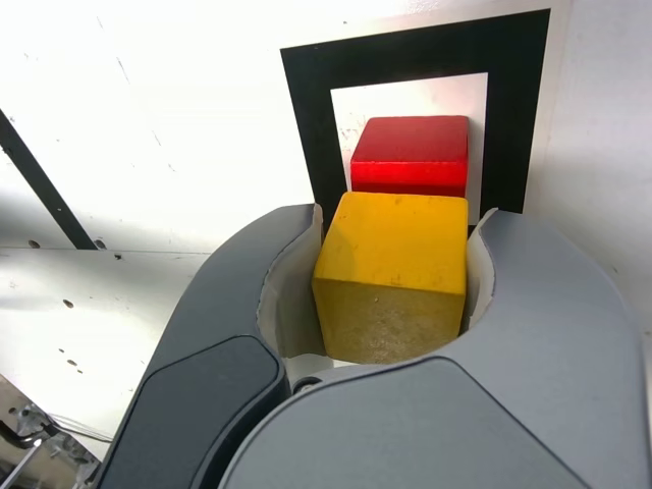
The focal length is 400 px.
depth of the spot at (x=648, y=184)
15.8 cm
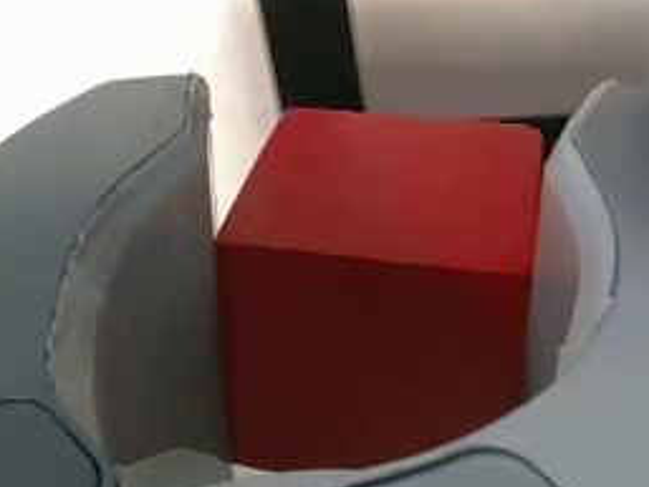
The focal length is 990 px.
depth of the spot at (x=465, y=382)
12.3 cm
